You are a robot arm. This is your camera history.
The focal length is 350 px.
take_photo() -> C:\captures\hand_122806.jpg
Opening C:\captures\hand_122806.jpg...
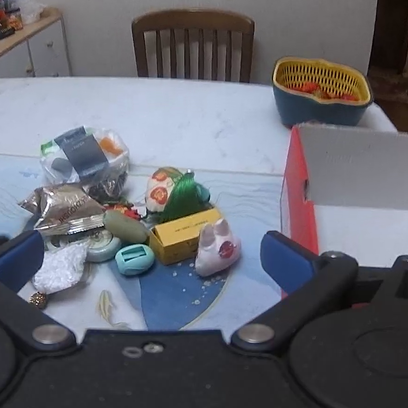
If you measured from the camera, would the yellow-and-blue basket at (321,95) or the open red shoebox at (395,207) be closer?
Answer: The open red shoebox
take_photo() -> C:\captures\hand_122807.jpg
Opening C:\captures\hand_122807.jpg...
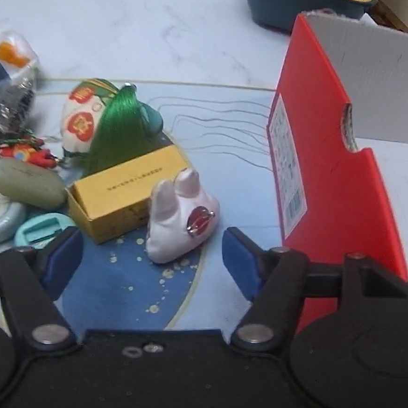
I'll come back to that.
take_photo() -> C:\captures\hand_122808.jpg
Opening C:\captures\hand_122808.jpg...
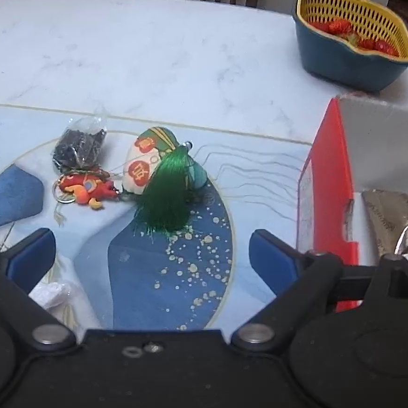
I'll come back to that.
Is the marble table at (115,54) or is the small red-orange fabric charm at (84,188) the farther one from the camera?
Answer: The marble table
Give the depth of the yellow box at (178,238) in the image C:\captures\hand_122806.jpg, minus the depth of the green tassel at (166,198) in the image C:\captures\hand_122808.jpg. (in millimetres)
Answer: 56 millimetres
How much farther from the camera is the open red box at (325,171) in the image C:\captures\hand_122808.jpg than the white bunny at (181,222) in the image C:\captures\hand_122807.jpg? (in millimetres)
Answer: 44 millimetres
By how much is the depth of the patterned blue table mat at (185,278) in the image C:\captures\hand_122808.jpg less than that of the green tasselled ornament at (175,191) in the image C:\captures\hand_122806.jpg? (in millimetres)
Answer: 117 millimetres
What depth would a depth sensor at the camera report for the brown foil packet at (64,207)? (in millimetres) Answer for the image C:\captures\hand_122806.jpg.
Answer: ~367 millimetres
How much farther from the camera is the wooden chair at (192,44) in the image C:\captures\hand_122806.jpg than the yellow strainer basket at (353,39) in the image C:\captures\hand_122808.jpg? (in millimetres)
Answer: 953 millimetres
